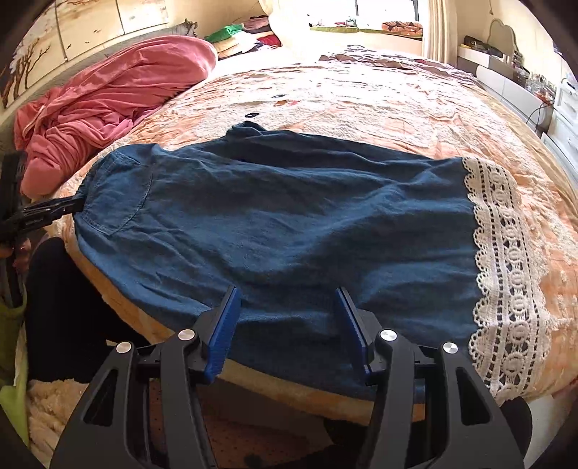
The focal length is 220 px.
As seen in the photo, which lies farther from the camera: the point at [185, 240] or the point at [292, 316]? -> point at [185, 240]
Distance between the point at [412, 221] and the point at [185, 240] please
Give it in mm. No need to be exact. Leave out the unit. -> 160
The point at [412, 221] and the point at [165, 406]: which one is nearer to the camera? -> point at [165, 406]
